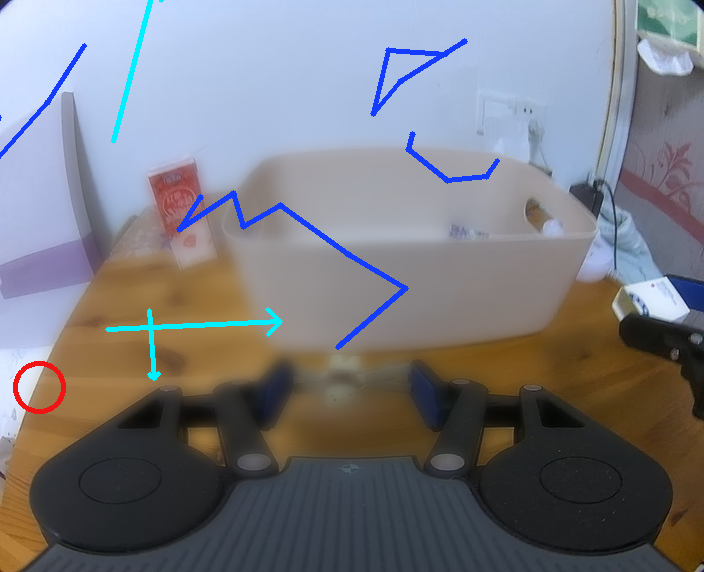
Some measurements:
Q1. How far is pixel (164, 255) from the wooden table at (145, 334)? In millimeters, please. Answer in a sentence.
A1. The distance of pixel (164, 255) from the wooden table at (145, 334) is about 155 millimeters.

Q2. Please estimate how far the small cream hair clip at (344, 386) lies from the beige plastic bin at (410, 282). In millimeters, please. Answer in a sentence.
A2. A straight line from the small cream hair clip at (344, 386) to the beige plastic bin at (410, 282) would be 89 millimeters long.

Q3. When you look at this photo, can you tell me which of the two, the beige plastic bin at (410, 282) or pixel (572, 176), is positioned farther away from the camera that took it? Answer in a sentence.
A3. From the camera's viewpoint, the farther of the beige plastic bin at (410, 282) and pixel (572, 176) is pixel (572, 176).

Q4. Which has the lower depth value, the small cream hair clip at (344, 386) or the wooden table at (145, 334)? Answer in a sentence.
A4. Comparing the small cream hair clip at (344, 386) with the wooden table at (145, 334), the nearer to the camera is the small cream hair clip.

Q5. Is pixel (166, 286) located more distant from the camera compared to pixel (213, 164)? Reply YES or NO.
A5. NO.

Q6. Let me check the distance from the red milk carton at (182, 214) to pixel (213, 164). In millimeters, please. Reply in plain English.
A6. Straight-line distance, the red milk carton at (182, 214) to pixel (213, 164): 253 millimeters.

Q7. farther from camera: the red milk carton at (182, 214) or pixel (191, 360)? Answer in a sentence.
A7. Of the two, the red milk carton at (182, 214) and pixel (191, 360), the farther is the red milk carton at (182, 214).

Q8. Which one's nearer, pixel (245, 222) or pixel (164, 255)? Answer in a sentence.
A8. Checking pixel (245, 222) against pixel (164, 255), the one with less depth is pixel (245, 222).

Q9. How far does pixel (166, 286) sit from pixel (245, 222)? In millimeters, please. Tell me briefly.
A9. distance from pixel (245, 222) to pixel (166, 286) is roughly 170 millimeters

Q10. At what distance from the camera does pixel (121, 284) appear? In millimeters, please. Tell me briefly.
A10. From the lens, pixel (121, 284) is about 358 millimeters away.

